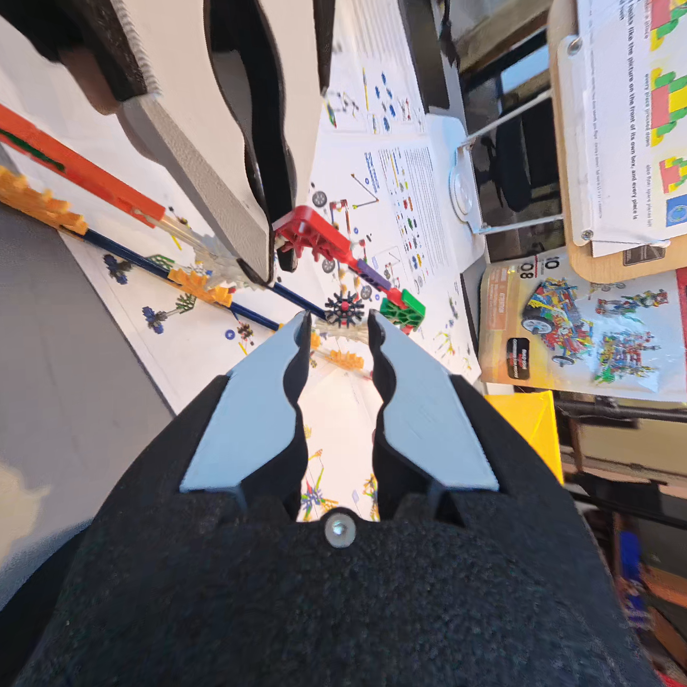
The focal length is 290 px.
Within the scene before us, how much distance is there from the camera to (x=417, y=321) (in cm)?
15.2

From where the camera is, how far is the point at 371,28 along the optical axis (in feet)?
1.031

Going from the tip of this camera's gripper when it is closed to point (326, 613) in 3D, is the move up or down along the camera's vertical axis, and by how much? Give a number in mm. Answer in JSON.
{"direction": "down", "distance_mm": 54}

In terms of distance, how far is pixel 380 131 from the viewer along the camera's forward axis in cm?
32.3

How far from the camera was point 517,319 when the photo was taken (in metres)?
0.482

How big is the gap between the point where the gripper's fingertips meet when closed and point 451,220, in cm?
38.5

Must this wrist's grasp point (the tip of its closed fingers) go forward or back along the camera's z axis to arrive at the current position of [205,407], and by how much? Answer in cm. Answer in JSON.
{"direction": "back", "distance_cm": 7.1}

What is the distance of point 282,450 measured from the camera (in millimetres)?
69

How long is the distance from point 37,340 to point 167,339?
0.172 feet

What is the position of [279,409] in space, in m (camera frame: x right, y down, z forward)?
(-0.018, 0.018, 0.081)

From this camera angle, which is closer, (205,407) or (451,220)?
(205,407)

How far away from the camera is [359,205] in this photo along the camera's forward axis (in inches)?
11.65

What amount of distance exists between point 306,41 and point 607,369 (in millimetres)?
512

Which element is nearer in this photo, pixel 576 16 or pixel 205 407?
pixel 205 407

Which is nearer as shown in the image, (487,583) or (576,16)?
(487,583)

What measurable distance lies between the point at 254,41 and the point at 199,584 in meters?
0.136

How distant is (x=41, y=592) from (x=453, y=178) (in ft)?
1.871

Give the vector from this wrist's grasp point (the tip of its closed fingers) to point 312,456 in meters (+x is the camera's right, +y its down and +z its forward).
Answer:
(-0.026, 0.109, 0.090)

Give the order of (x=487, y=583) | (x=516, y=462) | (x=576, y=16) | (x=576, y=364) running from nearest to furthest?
(x=487, y=583) → (x=516, y=462) → (x=576, y=16) → (x=576, y=364)

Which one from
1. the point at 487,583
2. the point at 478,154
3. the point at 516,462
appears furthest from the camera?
the point at 478,154

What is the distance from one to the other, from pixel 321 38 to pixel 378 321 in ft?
0.328

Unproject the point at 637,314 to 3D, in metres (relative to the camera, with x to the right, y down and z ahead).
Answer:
(0.412, -0.040, 0.405)

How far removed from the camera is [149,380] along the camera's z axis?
0.533 feet

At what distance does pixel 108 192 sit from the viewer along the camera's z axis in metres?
0.113

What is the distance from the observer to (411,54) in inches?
14.85

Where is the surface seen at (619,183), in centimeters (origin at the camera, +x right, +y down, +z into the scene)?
(32.0, -18.6, 33.4)

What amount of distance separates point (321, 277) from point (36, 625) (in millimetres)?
246
